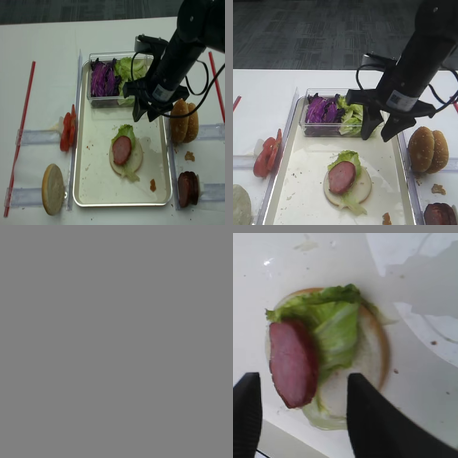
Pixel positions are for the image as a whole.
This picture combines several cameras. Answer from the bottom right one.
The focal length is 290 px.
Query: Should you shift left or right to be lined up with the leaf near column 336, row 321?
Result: right
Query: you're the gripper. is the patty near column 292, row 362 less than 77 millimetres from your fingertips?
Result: yes
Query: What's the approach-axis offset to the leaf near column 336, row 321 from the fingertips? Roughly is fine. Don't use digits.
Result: forty-seven millimetres
